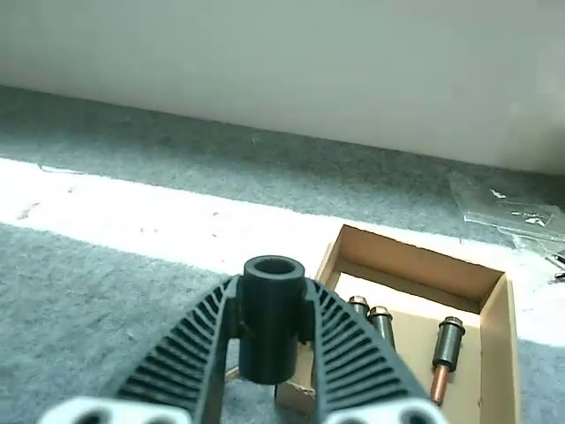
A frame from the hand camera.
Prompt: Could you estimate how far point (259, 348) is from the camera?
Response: 11.4 centimetres

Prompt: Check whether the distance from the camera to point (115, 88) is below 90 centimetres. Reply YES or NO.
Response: YES

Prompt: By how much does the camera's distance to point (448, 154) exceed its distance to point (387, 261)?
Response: 15.6 centimetres

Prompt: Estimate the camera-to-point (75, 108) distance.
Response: 54.0 centimetres

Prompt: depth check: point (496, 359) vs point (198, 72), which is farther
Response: Point (198, 72)

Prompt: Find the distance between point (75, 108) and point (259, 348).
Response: 54.3 centimetres

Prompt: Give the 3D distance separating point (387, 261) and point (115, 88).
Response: 43.0 centimetres

